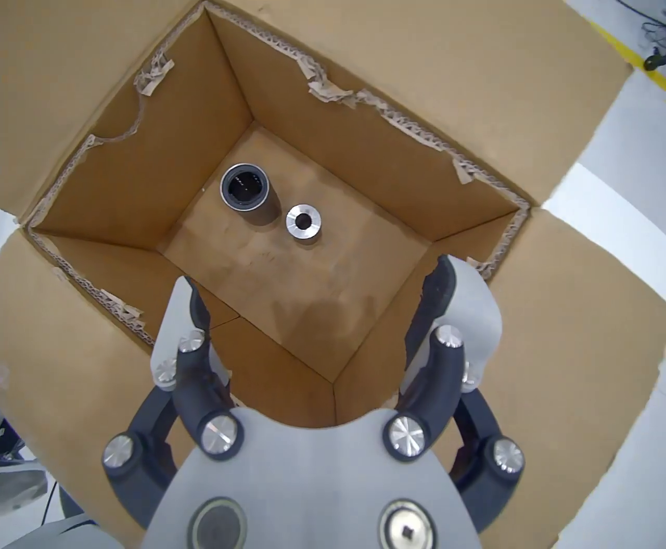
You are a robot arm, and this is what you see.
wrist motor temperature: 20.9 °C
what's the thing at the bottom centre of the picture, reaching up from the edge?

It's the robot's gripper, with a grey body and dark linkages.

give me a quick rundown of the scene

A two-fingered gripper is open over an open cardboard box with worn, torn edges. Two round parts with dark openings stand on the bottom of the box, a larger dark one and a smaller silver one. White surfaces and a bit of yellow show around the outside.

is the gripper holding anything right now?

No, the jaws are open with nothing between them.

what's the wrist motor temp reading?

The wrist motor temperature reads 20.9 °C.

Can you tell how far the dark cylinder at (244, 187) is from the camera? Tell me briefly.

In this image, the depth of the dark cylinder at (244, 187) is roughly 10.6 in.

